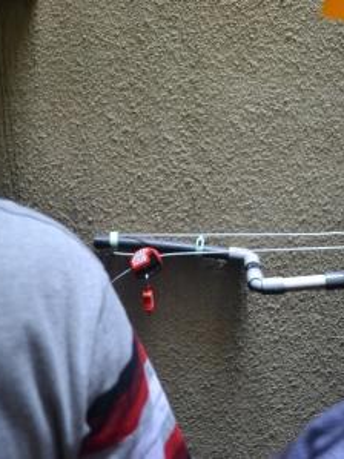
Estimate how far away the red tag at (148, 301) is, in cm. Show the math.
Endpoints: (147, 285), (150, 313)
Real span ~ 6.6 cm
Apparent span = sqrt((150 - 147)**2 + (313 - 285)**2) = 28 px
Focal length ~ 520 px
Distance = focal length * real span / apparent span = 520 * 6.6 / 28 = 122.6 cm
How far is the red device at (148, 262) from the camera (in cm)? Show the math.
Endpoints: (129, 262), (162, 262)
Real span ~ 7.9 cm
Apparent span = 162 - 129 = 33 px
Distance = focal length * real span / apparent span = 520 * 7.9 / 33 = 124.5 cm
